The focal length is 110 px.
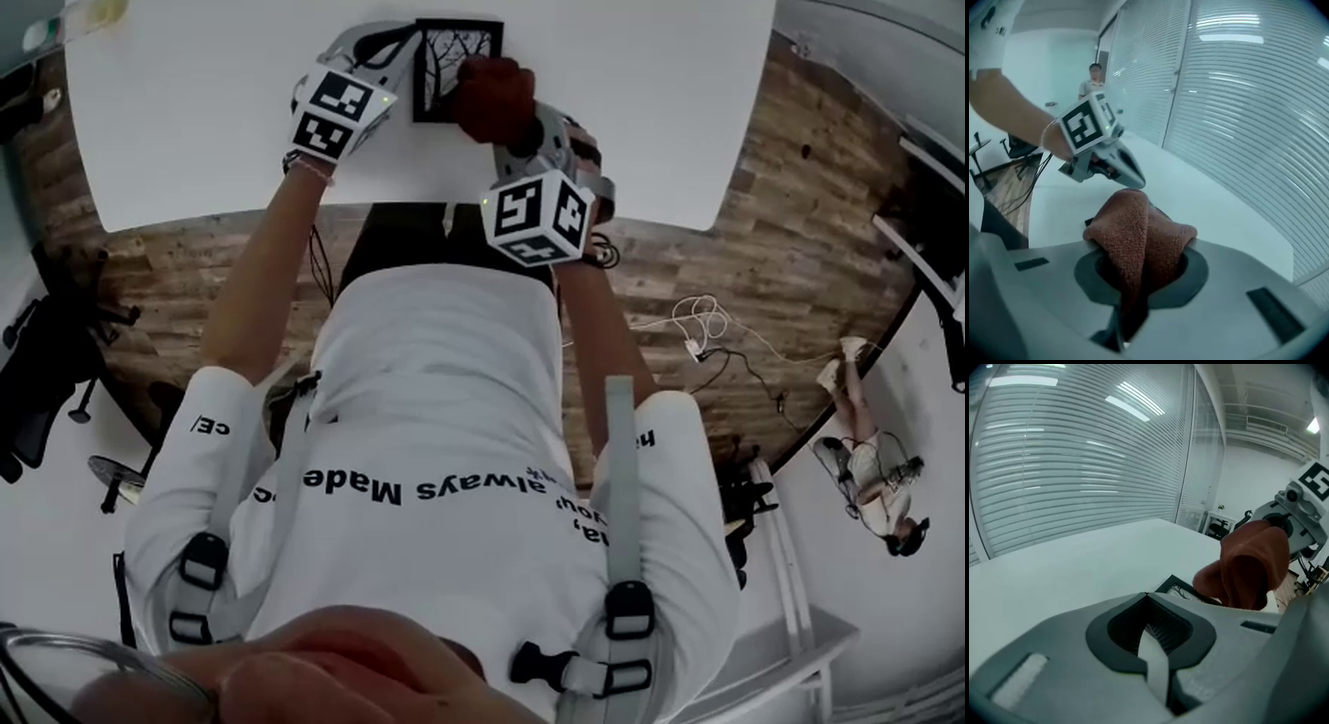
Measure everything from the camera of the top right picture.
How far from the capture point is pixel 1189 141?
1.630 feet

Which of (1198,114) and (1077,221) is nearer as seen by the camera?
(1077,221)

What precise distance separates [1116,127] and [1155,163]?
0.32m

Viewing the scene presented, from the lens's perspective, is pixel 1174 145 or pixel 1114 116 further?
pixel 1174 145

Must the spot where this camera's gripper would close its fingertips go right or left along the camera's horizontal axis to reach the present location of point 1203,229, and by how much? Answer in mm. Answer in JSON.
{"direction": "right", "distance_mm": 152}

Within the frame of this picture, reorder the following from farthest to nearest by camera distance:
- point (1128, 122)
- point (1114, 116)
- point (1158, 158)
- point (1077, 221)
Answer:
point (1128, 122)
point (1158, 158)
point (1077, 221)
point (1114, 116)

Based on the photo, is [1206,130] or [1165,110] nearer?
[1206,130]

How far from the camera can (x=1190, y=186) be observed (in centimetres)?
38.0

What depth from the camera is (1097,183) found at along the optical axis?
31.8 centimetres

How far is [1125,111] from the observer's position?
836 millimetres

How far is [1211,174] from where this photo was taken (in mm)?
454

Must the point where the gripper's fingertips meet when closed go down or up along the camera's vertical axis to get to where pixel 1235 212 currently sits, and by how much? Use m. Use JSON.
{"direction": "down", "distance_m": 0.062}

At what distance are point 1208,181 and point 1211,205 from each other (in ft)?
0.47

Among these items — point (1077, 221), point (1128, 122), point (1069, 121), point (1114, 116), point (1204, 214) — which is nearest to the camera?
point (1069, 121)

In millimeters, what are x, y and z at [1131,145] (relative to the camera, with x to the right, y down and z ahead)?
(-102, -204, 611)

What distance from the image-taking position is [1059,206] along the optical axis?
8.97 inches

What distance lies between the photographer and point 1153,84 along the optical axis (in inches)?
20.75

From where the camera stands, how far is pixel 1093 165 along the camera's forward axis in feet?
0.55

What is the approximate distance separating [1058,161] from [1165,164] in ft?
1.62

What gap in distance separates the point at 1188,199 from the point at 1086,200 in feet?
0.99

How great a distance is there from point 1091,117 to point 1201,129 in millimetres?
471

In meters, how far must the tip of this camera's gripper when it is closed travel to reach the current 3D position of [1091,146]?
0.12

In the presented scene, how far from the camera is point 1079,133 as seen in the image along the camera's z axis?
0.397 ft

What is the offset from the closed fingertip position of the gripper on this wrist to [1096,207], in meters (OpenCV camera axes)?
(-0.123, 0.019, 0.145)

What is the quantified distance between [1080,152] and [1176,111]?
1.759 feet

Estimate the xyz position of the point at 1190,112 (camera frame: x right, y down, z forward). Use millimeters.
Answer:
(202, -320, 440)

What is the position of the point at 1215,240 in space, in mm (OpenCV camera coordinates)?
(166, 149, 221)
